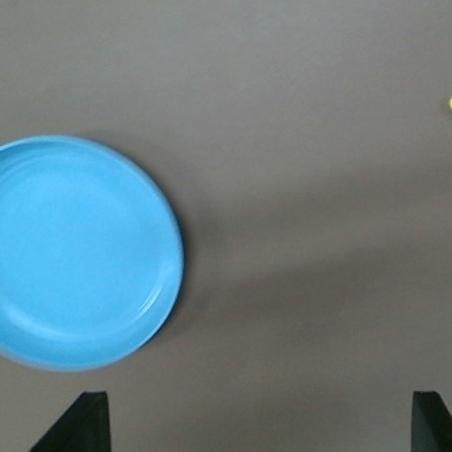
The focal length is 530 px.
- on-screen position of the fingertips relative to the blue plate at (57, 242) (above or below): below
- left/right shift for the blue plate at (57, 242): 19.0 cm left
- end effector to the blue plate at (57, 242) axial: 27.7 cm
